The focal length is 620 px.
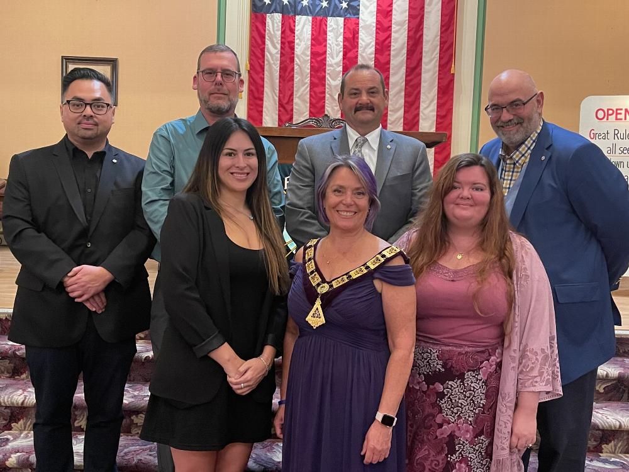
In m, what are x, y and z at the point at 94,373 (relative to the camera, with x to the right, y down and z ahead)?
(-0.86, 0.54, 2.42)

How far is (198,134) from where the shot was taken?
2.58m

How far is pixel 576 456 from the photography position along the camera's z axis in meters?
2.27

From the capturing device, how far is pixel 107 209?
240 cm

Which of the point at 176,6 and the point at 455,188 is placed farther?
the point at 176,6

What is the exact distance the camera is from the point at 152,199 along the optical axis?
2.38 meters

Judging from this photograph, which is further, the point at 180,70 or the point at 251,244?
the point at 180,70

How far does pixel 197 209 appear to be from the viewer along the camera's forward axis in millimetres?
1959

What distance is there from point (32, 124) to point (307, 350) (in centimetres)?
602

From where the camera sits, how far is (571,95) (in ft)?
21.9

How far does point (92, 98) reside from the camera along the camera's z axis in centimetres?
240

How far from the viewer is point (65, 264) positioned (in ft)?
7.52

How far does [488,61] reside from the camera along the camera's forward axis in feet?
22.0

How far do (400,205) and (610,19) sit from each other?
533 centimetres

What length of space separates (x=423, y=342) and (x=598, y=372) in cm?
179

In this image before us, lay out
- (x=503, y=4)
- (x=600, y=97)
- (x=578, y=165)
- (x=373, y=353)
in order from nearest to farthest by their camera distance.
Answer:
(x=373, y=353)
(x=578, y=165)
(x=600, y=97)
(x=503, y=4)

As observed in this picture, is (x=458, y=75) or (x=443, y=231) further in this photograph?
(x=458, y=75)

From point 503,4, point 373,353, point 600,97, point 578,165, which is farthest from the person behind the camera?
point 503,4

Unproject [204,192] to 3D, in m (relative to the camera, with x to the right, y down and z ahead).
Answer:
(-0.36, -0.14, 2.01)

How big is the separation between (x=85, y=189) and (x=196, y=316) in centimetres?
86

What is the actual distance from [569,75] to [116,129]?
4.94m

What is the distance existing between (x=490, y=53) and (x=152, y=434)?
19.4 ft

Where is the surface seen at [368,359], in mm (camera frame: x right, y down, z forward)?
(161, 364, 1836)
